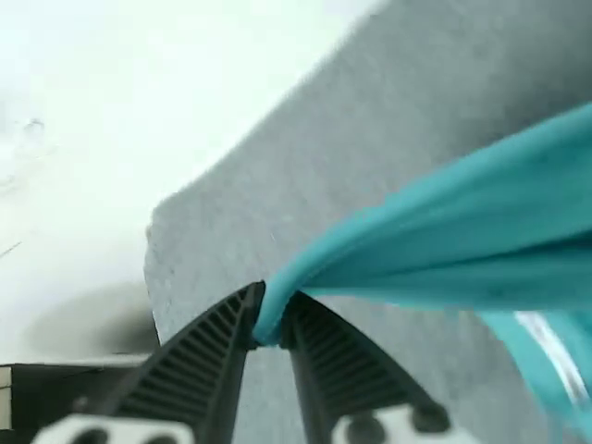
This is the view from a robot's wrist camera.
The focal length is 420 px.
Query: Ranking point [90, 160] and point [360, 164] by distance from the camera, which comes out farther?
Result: point [90, 160]
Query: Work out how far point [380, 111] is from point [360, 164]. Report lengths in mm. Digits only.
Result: 42
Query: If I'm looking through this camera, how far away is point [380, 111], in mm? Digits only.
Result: 316
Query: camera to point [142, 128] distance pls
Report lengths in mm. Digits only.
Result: 425
